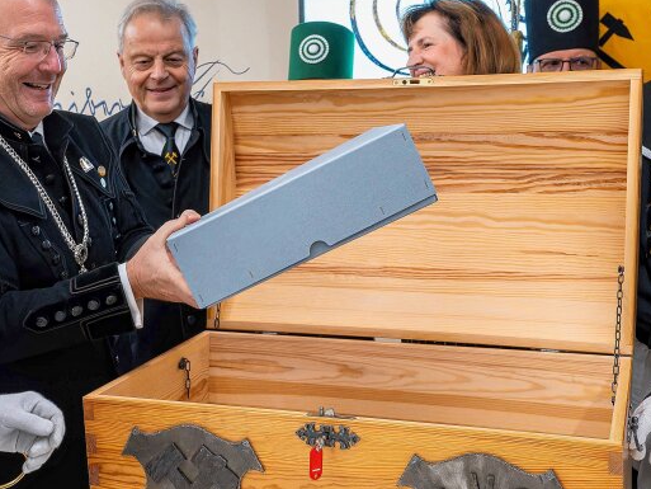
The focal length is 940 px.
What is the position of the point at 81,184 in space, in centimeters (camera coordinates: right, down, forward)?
(-48, -12, 182)

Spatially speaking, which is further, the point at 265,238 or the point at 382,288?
the point at 382,288

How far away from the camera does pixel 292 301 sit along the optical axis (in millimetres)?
1851

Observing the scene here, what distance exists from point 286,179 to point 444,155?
1.84 ft

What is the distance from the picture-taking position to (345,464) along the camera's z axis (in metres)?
1.20

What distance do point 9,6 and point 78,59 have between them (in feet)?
7.02

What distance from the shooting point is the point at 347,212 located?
4.12 ft

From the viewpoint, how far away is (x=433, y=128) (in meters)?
1.73

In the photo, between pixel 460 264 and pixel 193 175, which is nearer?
pixel 460 264

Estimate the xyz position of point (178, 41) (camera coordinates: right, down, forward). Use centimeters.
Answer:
(-41, -57, 259)

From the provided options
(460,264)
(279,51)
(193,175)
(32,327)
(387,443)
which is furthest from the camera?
(279,51)

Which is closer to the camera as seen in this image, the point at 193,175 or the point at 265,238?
the point at 265,238

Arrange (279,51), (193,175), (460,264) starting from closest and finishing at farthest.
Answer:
(460,264)
(193,175)
(279,51)

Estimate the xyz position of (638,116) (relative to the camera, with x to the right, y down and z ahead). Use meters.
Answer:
(0.49, -0.20, 1.51)

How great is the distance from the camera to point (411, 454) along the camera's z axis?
3.86 ft

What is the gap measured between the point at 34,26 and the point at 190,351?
2.18ft

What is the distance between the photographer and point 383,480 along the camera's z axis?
1191mm

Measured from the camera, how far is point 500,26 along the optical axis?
250 cm

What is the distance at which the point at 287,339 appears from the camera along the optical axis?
1828 millimetres

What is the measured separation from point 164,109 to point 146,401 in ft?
4.73

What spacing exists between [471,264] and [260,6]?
2.03m

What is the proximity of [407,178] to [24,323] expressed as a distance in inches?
26.5

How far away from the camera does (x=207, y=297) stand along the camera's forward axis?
1309 mm
